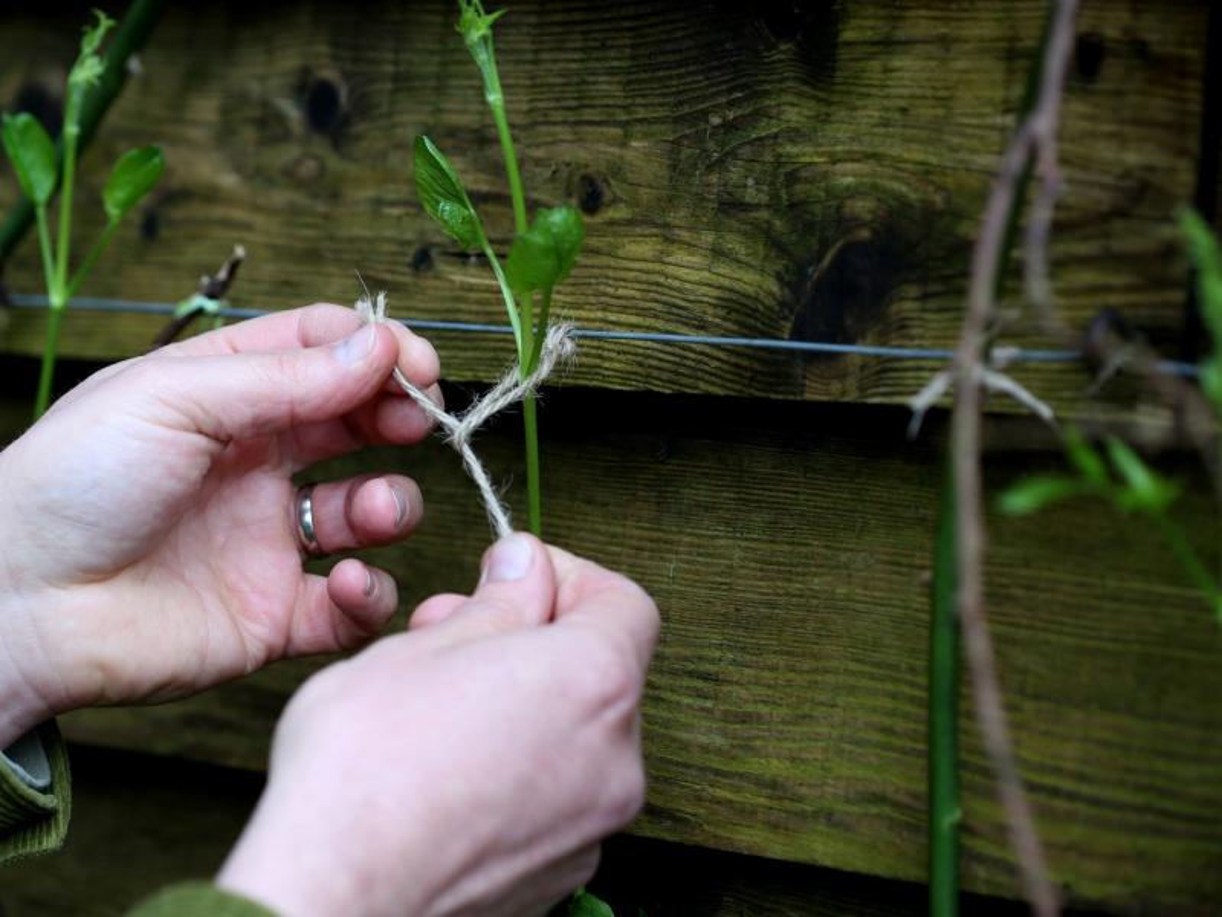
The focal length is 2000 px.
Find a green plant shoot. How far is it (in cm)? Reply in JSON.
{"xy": [46, 179], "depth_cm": 60.8}
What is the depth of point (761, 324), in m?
0.569
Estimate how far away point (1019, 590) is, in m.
0.549
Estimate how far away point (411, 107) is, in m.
0.634
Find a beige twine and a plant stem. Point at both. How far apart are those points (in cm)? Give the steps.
Beige twine: pixel (481, 407), depth ≈ 54.1 cm
Plant stem: pixel (526, 304), depth ≈ 52.4 cm
Difference across the image ≈ 2.9 cm
Depth difference = 54.1 − 52.4 = 1.7 cm
Straight-line distance = √(difference across the image² + depth difference²) = √(2.9² + 1.7²) = 3.4 cm
